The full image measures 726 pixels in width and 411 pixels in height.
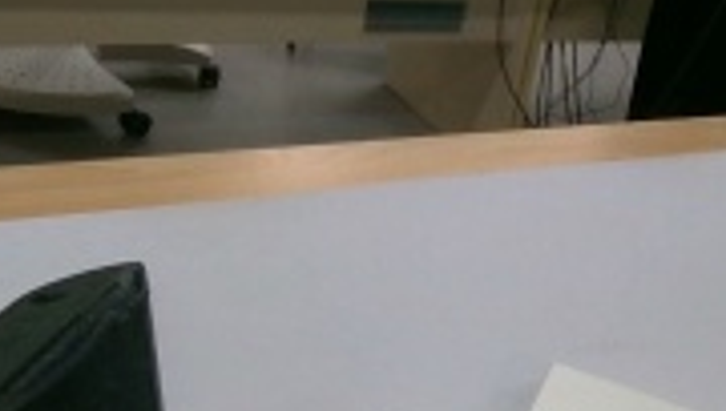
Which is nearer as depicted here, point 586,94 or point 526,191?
point 526,191

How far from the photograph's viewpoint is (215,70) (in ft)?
7.053

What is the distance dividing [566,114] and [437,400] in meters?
1.606

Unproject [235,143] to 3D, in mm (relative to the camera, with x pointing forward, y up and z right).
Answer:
(1887, 129, -258)

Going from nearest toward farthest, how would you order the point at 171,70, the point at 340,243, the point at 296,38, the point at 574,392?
the point at 574,392 → the point at 340,243 → the point at 296,38 → the point at 171,70

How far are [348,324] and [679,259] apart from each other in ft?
0.678

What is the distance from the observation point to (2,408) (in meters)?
0.069

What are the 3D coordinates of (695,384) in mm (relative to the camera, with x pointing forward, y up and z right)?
(378, -81, 151)

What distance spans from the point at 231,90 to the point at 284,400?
6.060 feet

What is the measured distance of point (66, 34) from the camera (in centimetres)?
145.8

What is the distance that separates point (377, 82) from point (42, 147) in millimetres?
877

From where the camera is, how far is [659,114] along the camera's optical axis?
1689mm

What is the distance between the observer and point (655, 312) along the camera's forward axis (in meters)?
0.429

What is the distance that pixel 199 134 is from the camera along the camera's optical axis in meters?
1.902

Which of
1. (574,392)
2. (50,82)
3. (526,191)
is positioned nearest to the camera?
(574,392)

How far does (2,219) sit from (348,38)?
1223mm

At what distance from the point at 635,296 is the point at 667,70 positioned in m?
1.332

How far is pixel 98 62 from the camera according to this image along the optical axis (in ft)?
6.928

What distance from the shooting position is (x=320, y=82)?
2.266 metres

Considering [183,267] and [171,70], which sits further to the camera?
[171,70]

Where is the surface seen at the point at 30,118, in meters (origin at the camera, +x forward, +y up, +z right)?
(1.879, 0.174, -0.667)

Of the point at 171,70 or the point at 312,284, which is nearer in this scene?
the point at 312,284

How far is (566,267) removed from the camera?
456 millimetres
